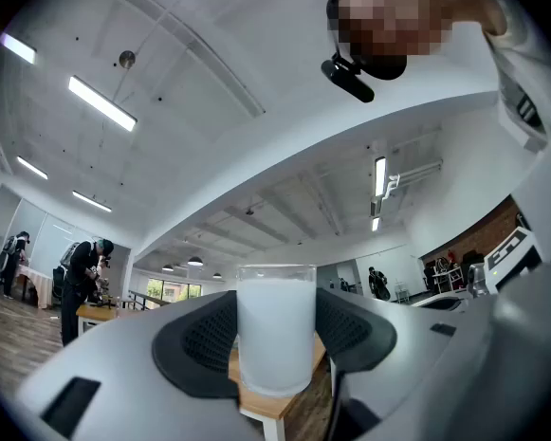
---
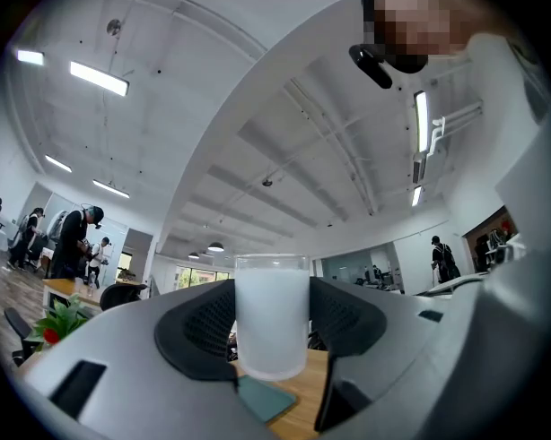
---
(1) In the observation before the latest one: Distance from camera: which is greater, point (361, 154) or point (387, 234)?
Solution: point (387, 234)
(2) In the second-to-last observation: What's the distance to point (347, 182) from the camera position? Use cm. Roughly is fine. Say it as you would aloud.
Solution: three hundred thirty-six centimetres
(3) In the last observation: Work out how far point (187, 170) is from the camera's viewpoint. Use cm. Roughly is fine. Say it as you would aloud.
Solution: one hundred twenty centimetres
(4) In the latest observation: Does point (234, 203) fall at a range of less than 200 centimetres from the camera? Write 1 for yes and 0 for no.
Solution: 0
